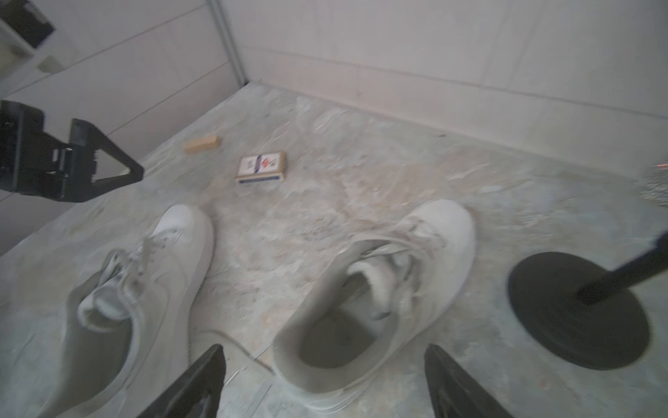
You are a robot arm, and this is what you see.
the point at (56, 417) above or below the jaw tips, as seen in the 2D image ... below
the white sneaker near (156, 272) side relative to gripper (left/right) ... left
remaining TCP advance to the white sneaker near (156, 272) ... 6.6 inches
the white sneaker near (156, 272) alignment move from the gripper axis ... left by 8.1 inches, down by 3.6 inches
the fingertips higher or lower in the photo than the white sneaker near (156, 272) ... lower
